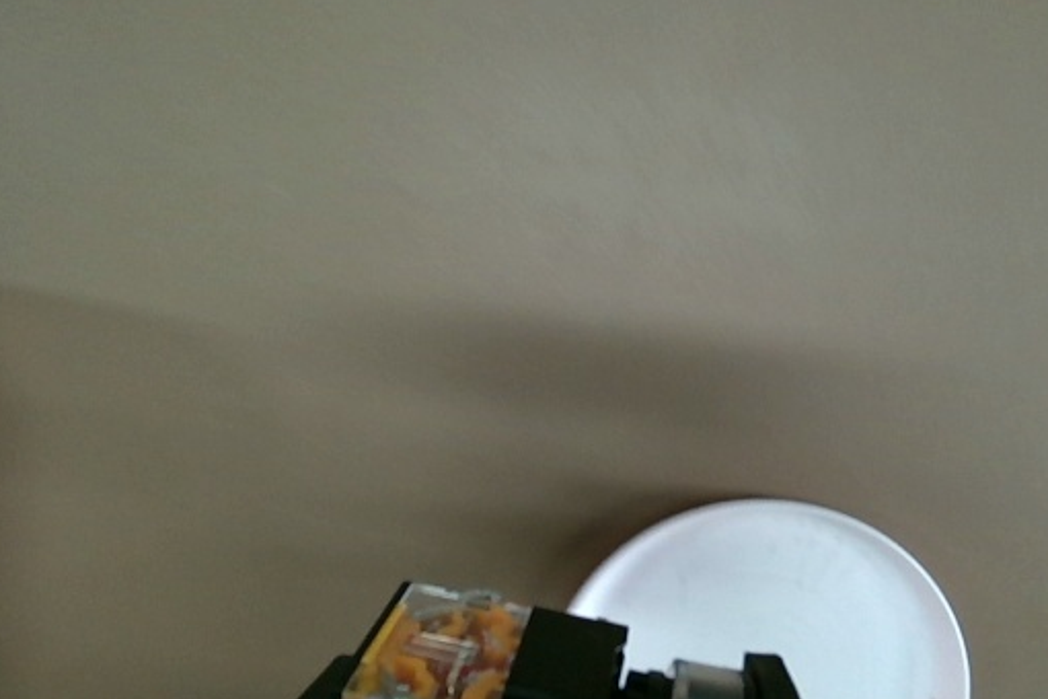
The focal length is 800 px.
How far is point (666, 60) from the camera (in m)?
0.32
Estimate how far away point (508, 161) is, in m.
0.33
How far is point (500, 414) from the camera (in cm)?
34.5
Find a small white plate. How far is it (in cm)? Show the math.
Position in the image: (796, 580)
Opposite edges: (630, 543), (968, 694)
Apparent size = √((968 − 630)² + (694 − 543)²) = 370 px
Physical size ≈ 16.3 cm
Distance from the camera = focal length × physical size ÷ apparent size = 800 × 16.3 ÷ 370 = 35.2 cm
